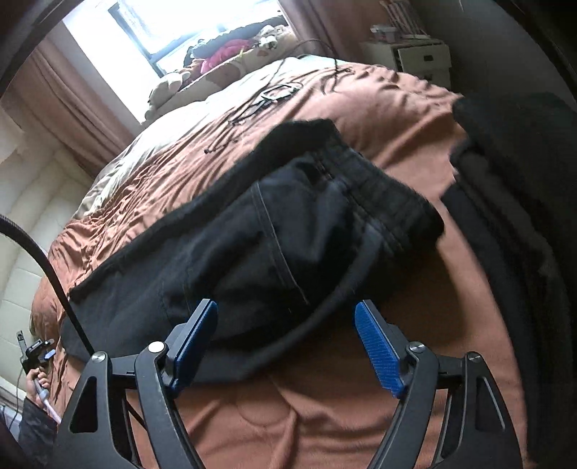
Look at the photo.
depth of the spot at pixel (x=259, y=333)
Measure in centimetres. Leave out the unit. 18.1
Checking: how far is the spot at pixel (x=309, y=283) from my camera right now (centimetres)? Leave out the unit. 16.8
camera to the spot at pixel (x=267, y=227) distance pls
Measure in centimetres. Leave out the unit. 20.0
Is the spot at pixel (x=98, y=311) farther from the camera than the spot at pixel (x=431, y=266), or is it the other way around? spot at pixel (x=98, y=311)
Tell which is farther away: the spot at pixel (x=417, y=335) or the spot at pixel (x=265, y=300). spot at pixel (x=265, y=300)
